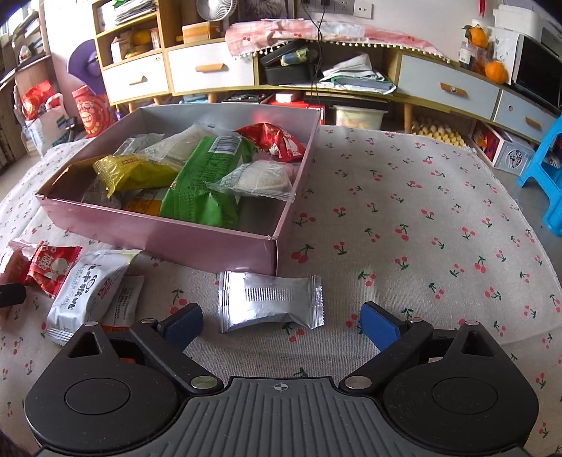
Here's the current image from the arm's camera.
- How far from the pink box at [169, 243] is the point at [270, 301]?
- 2.9 inches
- At what distance from the camera does the pink box at [169, 243] appear?
- 6.2 inches
- What's the range from the camera to the point at [270, 301]?
- 5.6 inches
- Tell me which of the point at [466, 95] and the point at [342, 136] is more distant from the lens.
- the point at [466, 95]
